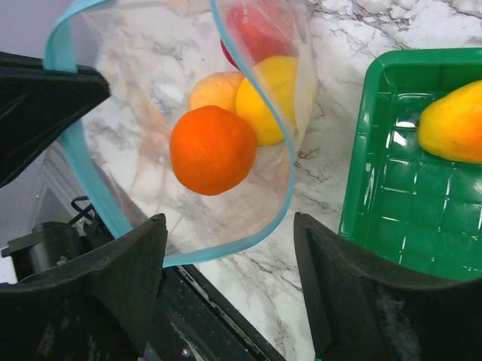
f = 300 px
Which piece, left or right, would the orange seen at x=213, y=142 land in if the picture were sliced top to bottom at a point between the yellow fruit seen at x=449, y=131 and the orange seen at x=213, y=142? left
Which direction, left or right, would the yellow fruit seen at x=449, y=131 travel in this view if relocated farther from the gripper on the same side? right
